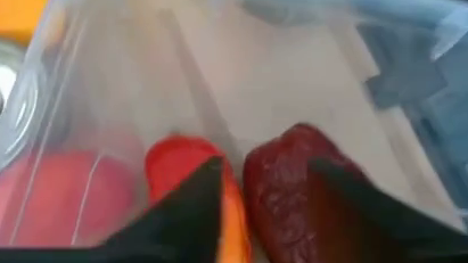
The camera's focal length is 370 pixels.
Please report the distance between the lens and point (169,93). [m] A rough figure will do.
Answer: Approximately 0.26 meters.
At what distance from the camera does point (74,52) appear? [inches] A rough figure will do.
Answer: Roughly 10 inches.
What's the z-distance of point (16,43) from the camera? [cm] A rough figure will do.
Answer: Approximately 23 centimeters.
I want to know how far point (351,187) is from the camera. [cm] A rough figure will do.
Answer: The camera is 8 centimeters from point (351,187).
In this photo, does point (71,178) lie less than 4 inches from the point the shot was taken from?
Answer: No
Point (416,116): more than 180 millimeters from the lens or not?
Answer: Yes
